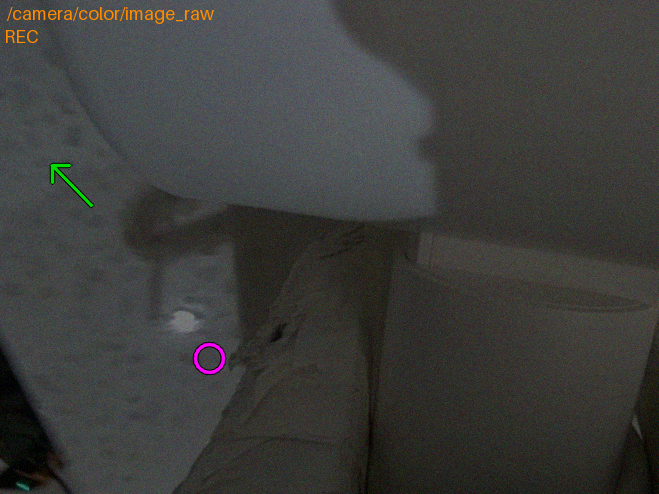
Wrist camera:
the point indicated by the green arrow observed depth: 6.5 inches
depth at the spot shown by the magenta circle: 6.8 inches
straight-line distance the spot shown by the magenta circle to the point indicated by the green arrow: 2.1 inches
